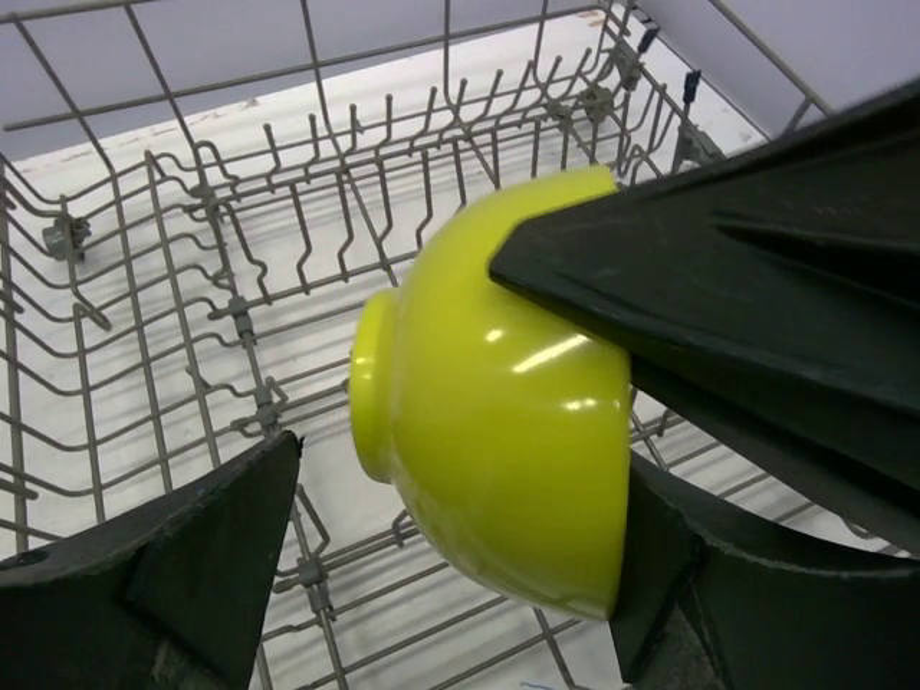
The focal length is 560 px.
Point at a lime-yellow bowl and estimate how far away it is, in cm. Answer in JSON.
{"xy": [490, 406], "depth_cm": 9.3}
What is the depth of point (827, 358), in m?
0.068
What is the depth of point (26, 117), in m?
0.488
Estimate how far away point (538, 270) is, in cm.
8.9
